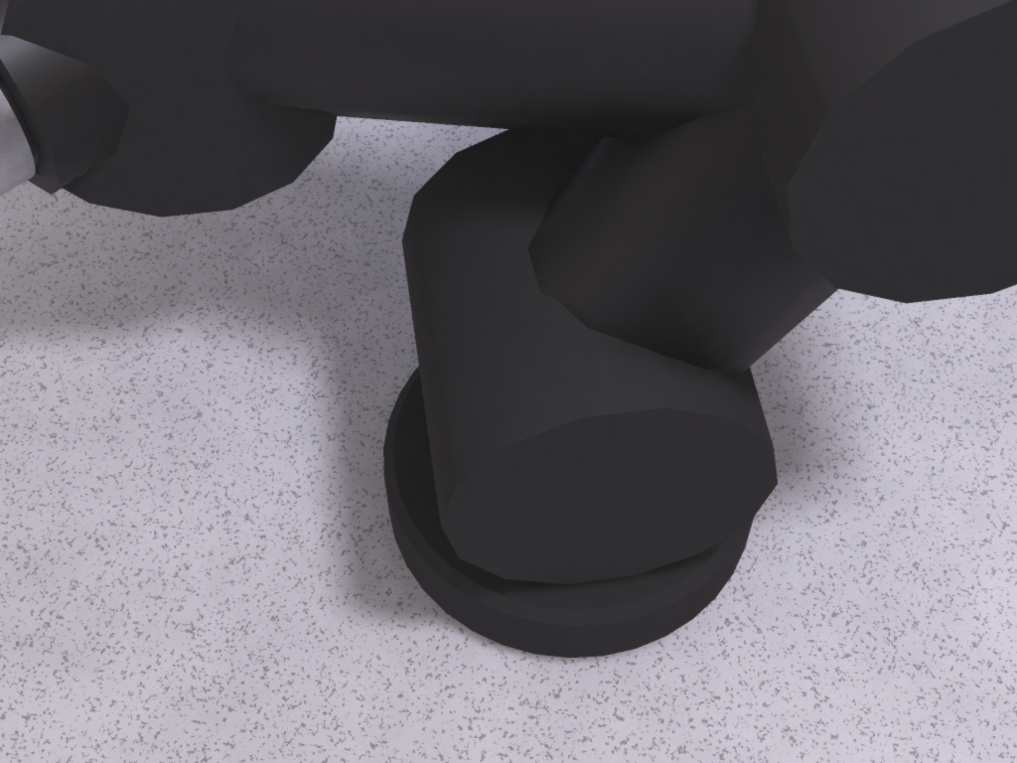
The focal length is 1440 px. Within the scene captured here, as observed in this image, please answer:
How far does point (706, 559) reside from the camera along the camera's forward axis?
50.2 centimetres

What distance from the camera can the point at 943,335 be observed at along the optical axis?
23.61 inches

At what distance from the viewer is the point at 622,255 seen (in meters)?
0.408

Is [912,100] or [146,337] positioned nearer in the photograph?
[912,100]

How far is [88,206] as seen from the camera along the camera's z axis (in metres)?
0.640

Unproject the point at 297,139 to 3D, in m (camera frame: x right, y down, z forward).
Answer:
(-0.068, -0.078, 0.462)

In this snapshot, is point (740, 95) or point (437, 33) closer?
point (740, 95)

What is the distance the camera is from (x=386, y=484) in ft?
1.716

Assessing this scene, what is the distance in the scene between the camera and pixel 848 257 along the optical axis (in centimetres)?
36.1

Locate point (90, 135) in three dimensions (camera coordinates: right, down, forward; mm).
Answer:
(-127, -75, 437)

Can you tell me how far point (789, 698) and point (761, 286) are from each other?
181mm

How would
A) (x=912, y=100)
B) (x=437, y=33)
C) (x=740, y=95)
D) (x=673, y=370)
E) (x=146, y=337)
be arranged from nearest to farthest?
(x=912, y=100) → (x=740, y=95) → (x=437, y=33) → (x=673, y=370) → (x=146, y=337)

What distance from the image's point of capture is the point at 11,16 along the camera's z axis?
40.6cm

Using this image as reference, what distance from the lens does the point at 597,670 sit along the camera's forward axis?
0.516 meters

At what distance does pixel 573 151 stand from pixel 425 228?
5.6 cm

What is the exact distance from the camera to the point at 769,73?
0.345 metres

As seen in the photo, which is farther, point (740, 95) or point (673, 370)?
point (673, 370)

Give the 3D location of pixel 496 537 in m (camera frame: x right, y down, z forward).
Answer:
(-0.004, 0.050, 0.456)

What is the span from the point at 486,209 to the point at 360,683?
177mm

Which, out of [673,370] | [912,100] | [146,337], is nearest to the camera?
[912,100]

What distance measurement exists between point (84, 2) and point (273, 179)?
0.090 metres

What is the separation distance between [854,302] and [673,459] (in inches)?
8.28

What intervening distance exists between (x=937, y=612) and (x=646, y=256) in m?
0.211
